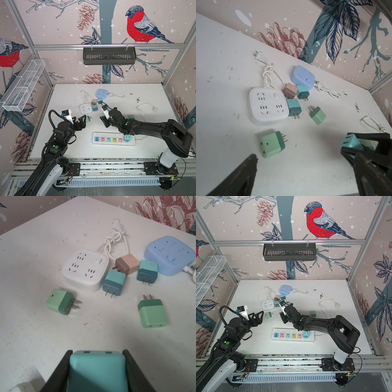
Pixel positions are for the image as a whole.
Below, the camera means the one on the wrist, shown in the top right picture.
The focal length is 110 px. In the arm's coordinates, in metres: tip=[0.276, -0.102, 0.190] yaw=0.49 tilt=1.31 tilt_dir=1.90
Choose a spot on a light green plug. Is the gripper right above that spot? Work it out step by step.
Light green plug: pixel (271, 144)
Going straight down, the gripper lands at: (254, 190)
Offset right in the image: about 0.007 m
Offset up in the image: about 0.071 m
Image right, in the arm's axes = (cos(yaw), sin(yaw)) = (cos(0.49), sin(0.49)) = (0.882, 0.471)
Image up, in the arm's axes = (-sin(yaw), cos(yaw)) = (-0.471, 0.882)
Move = offset right * image right + offset up * image up = 0.007 * (0.882, 0.471) + 0.071 * (-0.471, 0.882) = (-0.027, 0.066) m
New position = tip + move = (0.276, -0.102) + (-0.027, 0.066) = (0.249, -0.036) m
Length of the move = sqrt((-0.027)^2 + 0.066^2) = 0.071 m
Lined up (within 0.02 m)? 0.071 >= 0.02, so no
